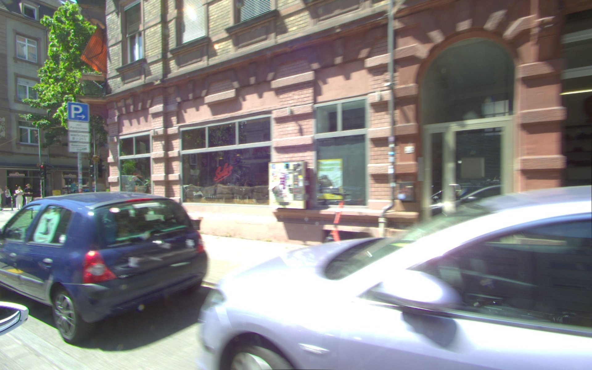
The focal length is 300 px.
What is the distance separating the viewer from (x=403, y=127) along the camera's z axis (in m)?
6.02

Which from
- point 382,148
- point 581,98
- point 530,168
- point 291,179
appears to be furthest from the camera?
point 581,98

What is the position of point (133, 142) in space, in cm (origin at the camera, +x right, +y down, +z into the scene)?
(-634, -179, 1178)

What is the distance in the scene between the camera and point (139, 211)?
3.75 metres

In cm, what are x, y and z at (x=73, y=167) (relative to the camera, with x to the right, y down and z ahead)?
(-2103, -210, 2854)

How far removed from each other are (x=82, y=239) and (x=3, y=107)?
106 ft

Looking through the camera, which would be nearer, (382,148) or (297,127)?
(382,148)

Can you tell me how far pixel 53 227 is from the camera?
3.29 metres

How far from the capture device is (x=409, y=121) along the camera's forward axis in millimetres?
6538

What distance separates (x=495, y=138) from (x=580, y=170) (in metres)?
4.33

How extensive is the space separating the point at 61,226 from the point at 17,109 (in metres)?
32.2

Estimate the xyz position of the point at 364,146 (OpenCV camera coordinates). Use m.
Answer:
(1.41, -0.88, 6.22)

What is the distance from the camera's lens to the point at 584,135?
8433mm

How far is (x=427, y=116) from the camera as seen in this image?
333 inches

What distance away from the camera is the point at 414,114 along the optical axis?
23.1ft

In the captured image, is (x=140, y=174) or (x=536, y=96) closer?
(x=536, y=96)

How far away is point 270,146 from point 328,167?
1651mm

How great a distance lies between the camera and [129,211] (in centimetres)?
358

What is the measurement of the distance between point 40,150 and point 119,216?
32.2 meters

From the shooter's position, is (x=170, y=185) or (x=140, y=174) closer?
(x=170, y=185)

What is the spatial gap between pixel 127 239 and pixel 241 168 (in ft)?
38.9

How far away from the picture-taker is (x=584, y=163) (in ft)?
27.1

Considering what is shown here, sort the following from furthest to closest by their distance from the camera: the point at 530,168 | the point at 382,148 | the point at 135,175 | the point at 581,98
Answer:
the point at 135,175
the point at 581,98
the point at 382,148
the point at 530,168
